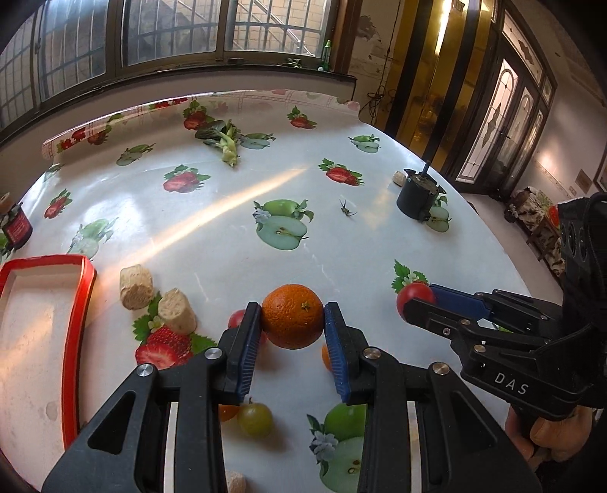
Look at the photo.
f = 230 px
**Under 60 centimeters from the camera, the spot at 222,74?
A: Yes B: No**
B

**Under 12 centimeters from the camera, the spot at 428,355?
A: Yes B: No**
B

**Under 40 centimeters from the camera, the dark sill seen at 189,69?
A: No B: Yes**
A

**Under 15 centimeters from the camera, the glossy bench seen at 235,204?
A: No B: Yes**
A

